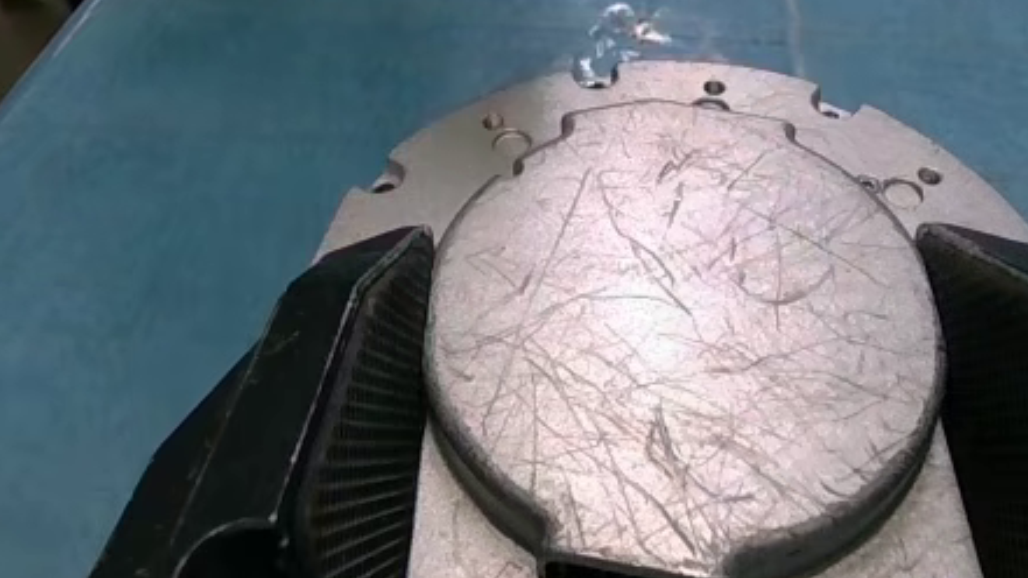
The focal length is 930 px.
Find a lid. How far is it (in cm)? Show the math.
Location: (679, 334)
Edges: (514, 168), (849, 544)
Size in pixels = √((849 − 514)² + (544 − 168)²) = 504 px
True size ≈ 5.1 cm
Depth = focal length × true size / size in pixels = 930 × 5.1 / 504 = 9.4 cm
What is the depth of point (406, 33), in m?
0.20
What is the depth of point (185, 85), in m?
0.19
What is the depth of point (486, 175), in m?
0.11
